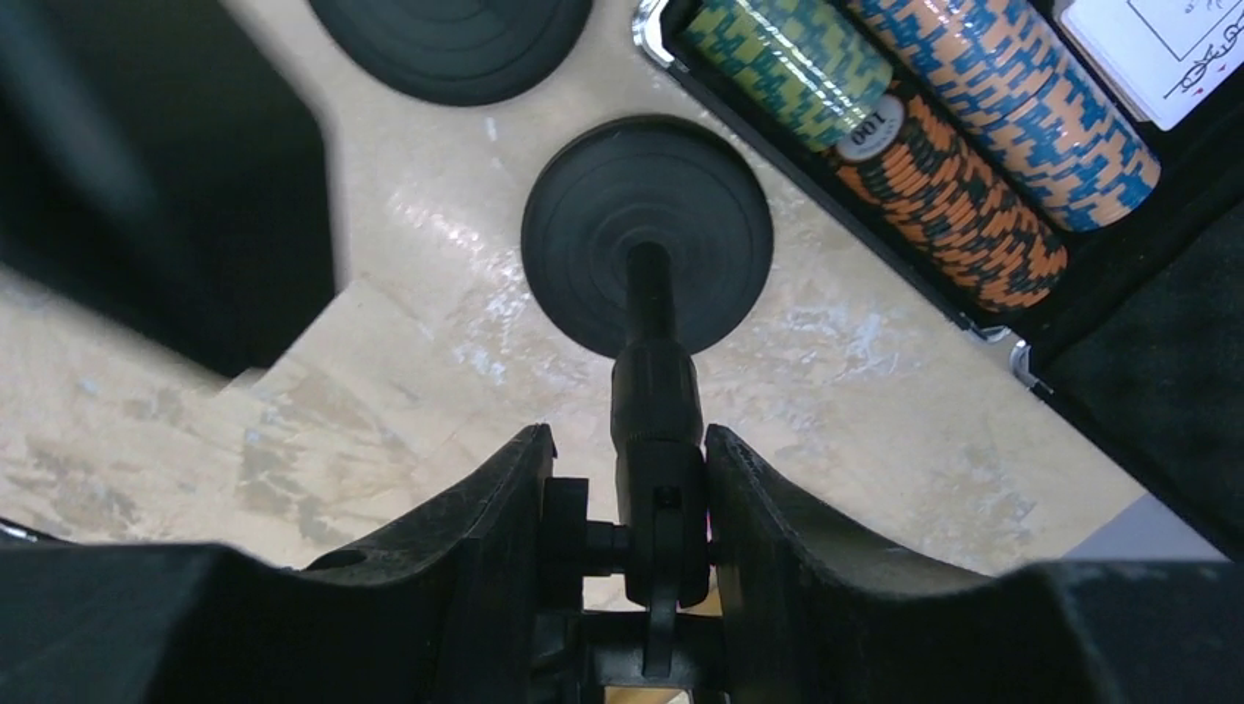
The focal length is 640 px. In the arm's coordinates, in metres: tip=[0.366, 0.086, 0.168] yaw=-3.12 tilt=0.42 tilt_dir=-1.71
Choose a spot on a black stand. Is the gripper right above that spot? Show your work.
Black stand: at (656, 396)
Going straight down, the gripper lands at: (625, 473)
Gap right in the image ≈ 0.008 m
Gap up in the image ≈ 0.014 m
Image right, in the arm's axes = (cos(yaw), sin(yaw)) = (cos(-3.12), sin(-3.12)) = (-1.000, -0.022)
Image up, in the arm's axes = (-sin(yaw), cos(yaw)) = (0.022, -1.000)
Move = gap right × image right + gap up × image up = 0.008 × (-1.000, -0.022) + 0.014 × (0.022, -1.000) = (-0.008, -0.014) m
Target = tip + move = (0.366, 0.086) + (-0.008, -0.014) = (0.358, 0.072) m
Distance to move = √((-0.008)² + (-0.014)²) = 0.016 m
Lined up (within 0.02 m)? 0.016 < 0.02, so yes
